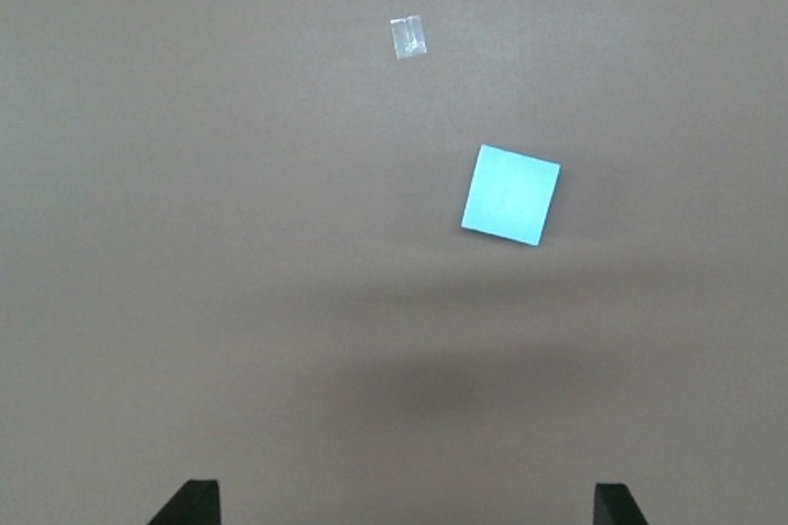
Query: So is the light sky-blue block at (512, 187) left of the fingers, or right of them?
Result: right
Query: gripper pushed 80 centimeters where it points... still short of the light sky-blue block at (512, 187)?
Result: no
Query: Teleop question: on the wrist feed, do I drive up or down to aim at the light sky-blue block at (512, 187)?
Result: up
